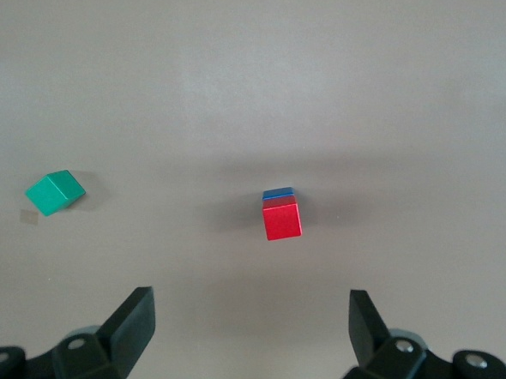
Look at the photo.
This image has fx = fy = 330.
To center on the red block at [280, 212], the arm must translate right.
The approach depth from the fingertips to the blue block at [286, 191] is about 37 centimetres.
In this image, the blue block at [286, 191] sits on the gripper's right.
The red block at [280, 212] lies at roughly 47 centimetres from the camera.
